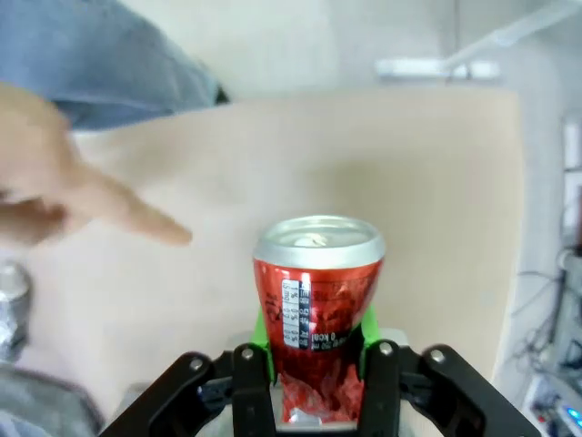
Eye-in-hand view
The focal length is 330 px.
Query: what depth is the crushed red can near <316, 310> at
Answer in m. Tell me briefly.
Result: The estimated depth of the crushed red can near <316, 310> from the camera is 0.104 m.
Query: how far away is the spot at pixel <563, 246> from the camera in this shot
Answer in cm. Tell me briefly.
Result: The camera is separated from the spot at pixel <563, 246> by 109.7 cm.
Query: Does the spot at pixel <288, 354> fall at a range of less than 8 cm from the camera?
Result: no
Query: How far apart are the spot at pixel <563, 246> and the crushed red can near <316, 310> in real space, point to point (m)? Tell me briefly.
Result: Straight-line distance, the spot at pixel <563, 246> to the crushed red can near <316, 310>: 1.544 m.
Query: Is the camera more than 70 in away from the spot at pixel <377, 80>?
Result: no
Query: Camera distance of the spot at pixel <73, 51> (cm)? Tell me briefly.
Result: Looking through the camera, the spot at pixel <73, 51> is about 29.0 cm away.
